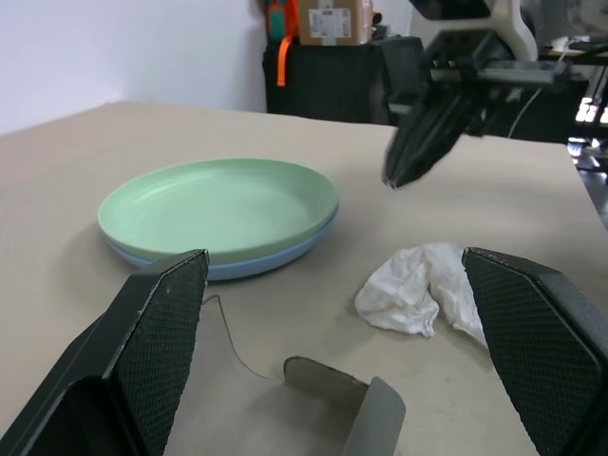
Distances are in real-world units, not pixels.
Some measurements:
[INFO] line length point 381,355 to point 132,205: 25.2 cm.
[INFO] distant one of point 381,355, point 363,414: Point 381,355.
[INFO] point 270,42 depth: 125.2 cm.
[INFO] point 132,205-point 559,325 closer to camera: Point 559,325.
[INFO] point 186,366 depth from viewpoint: 8.4 cm.
